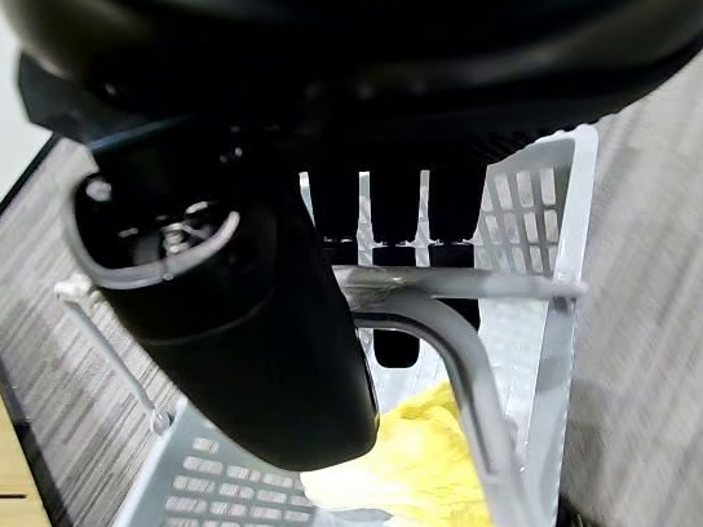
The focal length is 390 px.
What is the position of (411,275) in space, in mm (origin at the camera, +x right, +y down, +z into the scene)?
(16, 3, 102)

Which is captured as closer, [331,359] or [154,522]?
[331,359]

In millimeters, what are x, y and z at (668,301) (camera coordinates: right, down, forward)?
(446, 54, 533)

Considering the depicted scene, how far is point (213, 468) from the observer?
27.0cm

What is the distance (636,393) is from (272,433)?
60.0cm

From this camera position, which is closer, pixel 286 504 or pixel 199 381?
pixel 199 381

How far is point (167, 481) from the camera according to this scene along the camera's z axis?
0.248 metres

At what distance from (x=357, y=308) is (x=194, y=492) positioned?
0.239 meters

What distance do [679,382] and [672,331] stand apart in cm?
7.1

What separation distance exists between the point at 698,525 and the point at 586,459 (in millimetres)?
125

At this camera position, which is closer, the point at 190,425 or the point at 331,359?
the point at 331,359

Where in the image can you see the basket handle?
(455,355)

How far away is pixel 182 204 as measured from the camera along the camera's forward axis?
0.058m

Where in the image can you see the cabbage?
(423,485)

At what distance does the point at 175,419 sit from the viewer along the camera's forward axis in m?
0.263

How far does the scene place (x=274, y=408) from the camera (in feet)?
0.220

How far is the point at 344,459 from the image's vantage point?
8.0 centimetres

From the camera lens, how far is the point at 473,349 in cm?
10.3

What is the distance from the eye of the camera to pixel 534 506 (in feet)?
0.556
